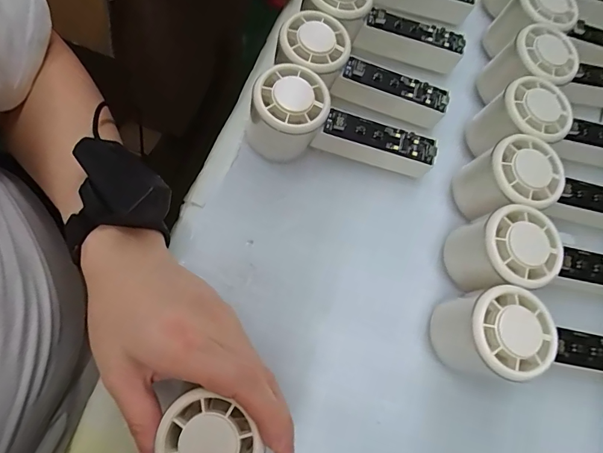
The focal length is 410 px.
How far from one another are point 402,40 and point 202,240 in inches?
9.77

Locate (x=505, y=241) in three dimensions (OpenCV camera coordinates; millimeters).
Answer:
(133, 10, 279)

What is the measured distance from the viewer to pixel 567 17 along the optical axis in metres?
0.372

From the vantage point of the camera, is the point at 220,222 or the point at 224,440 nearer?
the point at 224,440

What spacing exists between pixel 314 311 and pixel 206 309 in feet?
0.308

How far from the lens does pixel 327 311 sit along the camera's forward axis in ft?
1.008

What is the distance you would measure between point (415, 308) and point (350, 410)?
8.7 centimetres

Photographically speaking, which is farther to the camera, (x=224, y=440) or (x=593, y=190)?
(x=593, y=190)

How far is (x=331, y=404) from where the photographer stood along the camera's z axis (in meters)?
0.290

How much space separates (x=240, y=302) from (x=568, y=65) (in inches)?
12.86

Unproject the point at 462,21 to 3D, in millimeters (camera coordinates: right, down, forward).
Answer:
(152, -194, 402)

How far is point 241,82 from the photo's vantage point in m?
0.460

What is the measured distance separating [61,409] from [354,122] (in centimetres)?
37.0

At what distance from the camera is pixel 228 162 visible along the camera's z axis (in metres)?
0.343

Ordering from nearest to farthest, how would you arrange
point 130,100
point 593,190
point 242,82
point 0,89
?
point 0,89 < point 593,190 < point 242,82 < point 130,100

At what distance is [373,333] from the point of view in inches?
11.99

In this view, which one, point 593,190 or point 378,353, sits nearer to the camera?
point 378,353

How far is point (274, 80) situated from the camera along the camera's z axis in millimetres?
306

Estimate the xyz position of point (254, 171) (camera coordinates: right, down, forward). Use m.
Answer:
(-0.039, -0.045, 0.339)

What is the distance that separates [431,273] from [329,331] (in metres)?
0.091

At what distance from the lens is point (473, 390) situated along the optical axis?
296 mm

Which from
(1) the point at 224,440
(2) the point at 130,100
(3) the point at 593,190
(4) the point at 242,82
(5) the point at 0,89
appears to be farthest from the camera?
(2) the point at 130,100

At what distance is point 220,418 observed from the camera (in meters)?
0.218
